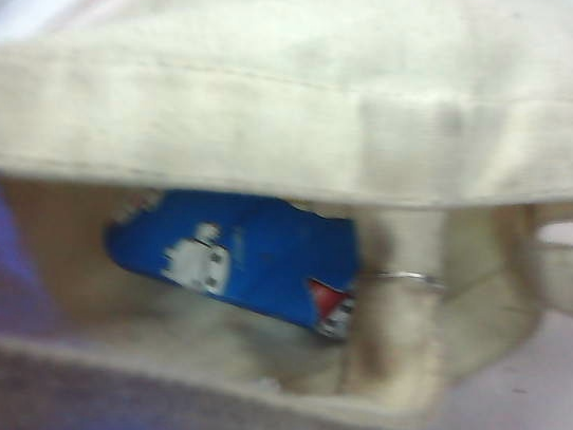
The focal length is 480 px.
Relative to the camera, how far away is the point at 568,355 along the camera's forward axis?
0.186 m

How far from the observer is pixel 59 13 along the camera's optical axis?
0.435 m

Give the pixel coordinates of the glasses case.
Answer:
[243,253]

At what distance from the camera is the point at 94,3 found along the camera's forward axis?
0.421m

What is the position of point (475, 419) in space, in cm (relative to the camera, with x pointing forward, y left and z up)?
(18.5, -7.1, -7.8)

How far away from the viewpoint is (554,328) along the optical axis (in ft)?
0.630

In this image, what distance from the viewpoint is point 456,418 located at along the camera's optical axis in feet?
0.613

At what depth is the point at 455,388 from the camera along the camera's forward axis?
0.191 metres

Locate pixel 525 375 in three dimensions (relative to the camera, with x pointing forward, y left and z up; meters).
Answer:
(0.187, -0.092, -0.061)

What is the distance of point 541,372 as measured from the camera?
0.610ft

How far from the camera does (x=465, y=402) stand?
0.188 meters
